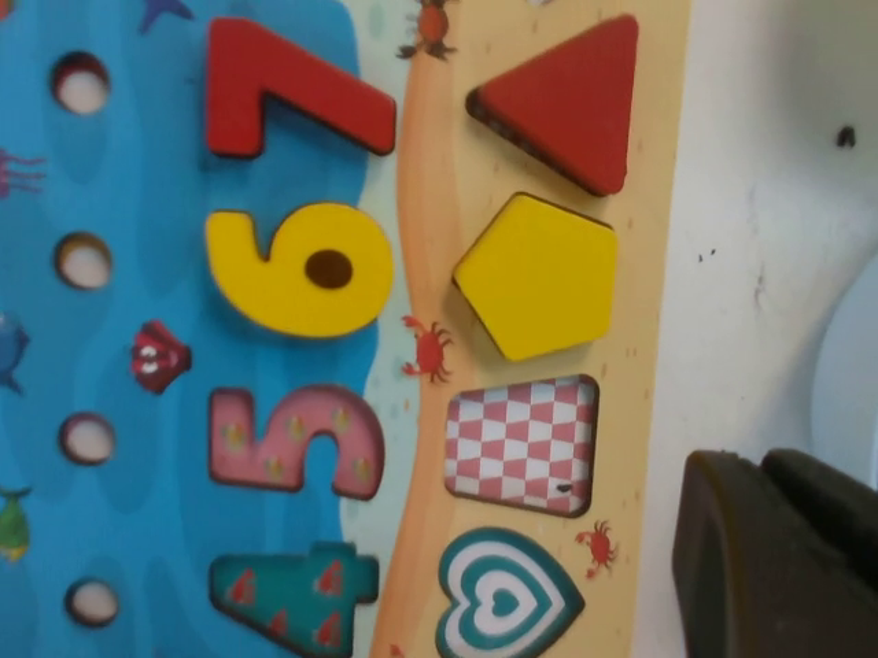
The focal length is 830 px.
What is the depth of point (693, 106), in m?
0.183
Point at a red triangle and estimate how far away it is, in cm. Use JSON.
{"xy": [563, 106], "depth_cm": 17.2}
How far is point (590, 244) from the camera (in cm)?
17.7
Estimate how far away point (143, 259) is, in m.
0.180
